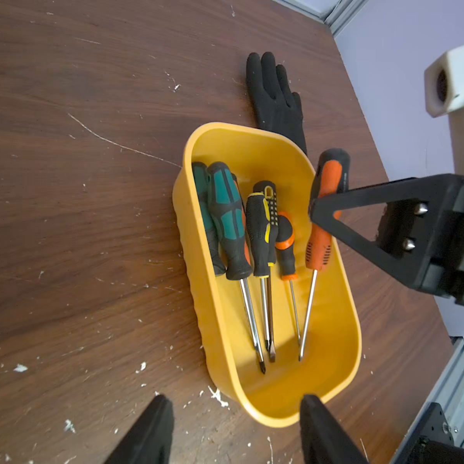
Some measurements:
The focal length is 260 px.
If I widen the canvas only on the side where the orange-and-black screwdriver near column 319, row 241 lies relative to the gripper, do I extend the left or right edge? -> Right
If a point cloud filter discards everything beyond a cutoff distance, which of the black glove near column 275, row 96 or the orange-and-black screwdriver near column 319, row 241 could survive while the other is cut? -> The orange-and-black screwdriver
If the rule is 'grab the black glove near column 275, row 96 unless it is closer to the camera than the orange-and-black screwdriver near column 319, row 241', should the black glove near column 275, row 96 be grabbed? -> Yes
